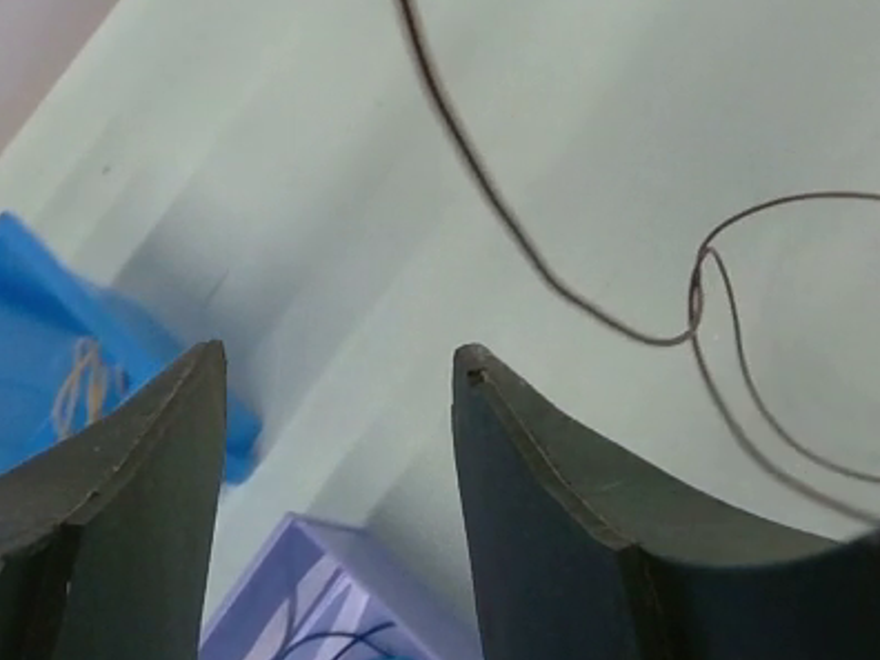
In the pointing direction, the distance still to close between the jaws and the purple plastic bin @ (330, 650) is 3.4 cm.
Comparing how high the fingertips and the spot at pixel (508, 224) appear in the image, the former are lower.
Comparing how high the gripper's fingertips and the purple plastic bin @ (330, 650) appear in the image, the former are higher.
